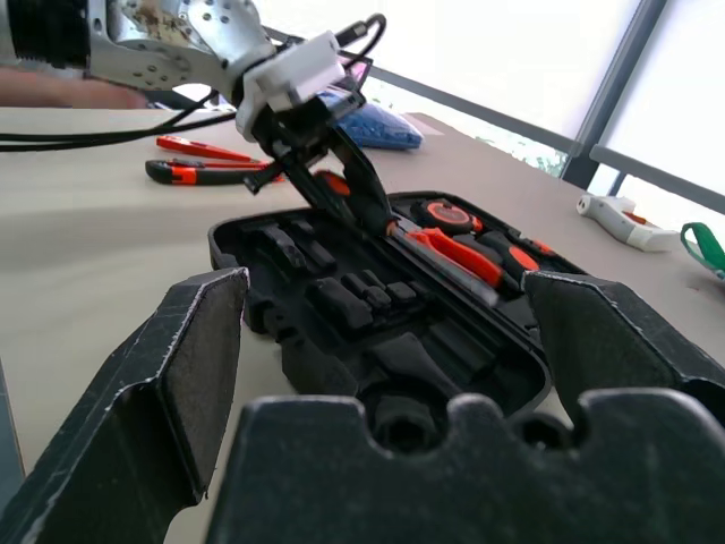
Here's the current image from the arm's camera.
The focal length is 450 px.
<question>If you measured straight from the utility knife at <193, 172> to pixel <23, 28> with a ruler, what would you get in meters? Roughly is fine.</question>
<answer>roughly 0.19 m</answer>
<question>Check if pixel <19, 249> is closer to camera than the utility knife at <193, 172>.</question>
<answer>yes</answer>
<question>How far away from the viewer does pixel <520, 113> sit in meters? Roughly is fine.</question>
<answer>Looks like 0.94 m.</answer>
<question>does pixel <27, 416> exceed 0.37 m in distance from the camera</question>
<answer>no</answer>
